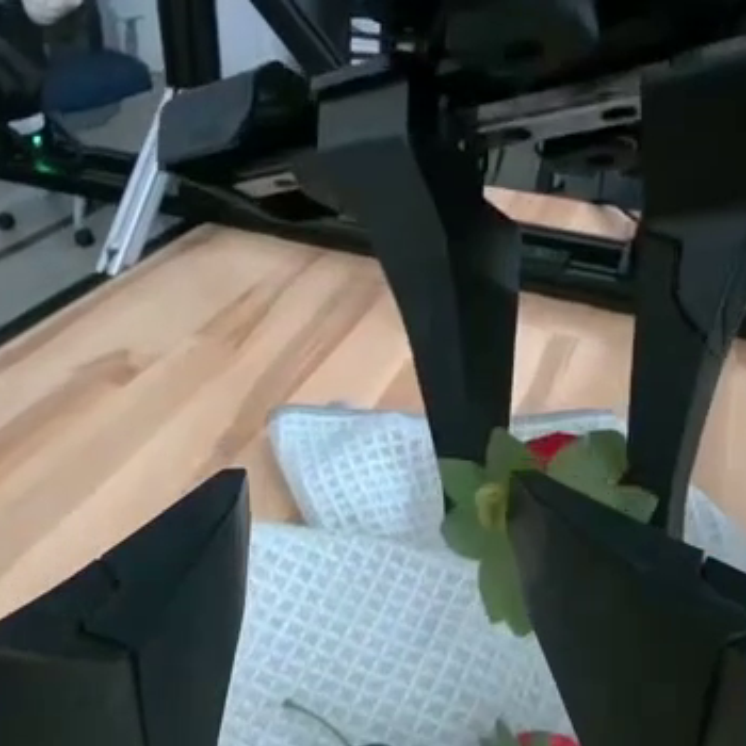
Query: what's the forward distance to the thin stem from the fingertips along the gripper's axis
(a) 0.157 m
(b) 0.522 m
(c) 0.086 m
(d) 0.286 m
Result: (c)
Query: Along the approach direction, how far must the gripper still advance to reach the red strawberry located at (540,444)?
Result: 0.021 m.
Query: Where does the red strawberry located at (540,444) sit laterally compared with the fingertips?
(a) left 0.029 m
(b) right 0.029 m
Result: (b)
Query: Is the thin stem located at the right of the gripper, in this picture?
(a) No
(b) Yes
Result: (a)
